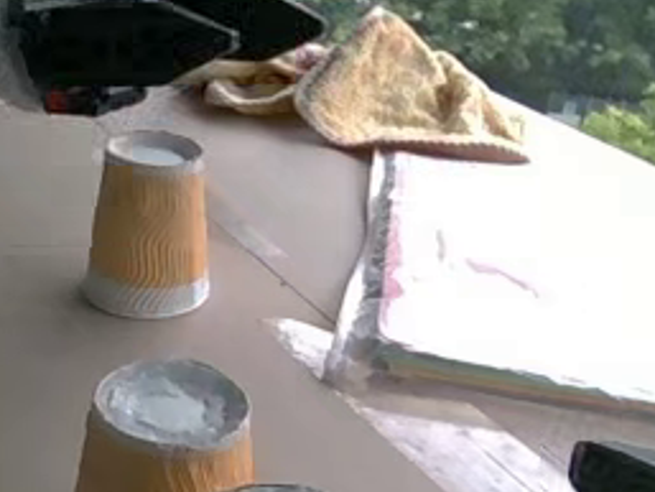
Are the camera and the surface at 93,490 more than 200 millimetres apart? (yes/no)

Yes.

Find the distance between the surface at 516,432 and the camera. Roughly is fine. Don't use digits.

Four hundred eighty-seven millimetres.

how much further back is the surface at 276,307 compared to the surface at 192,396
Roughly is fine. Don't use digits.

Two hundred twenty-four millimetres.

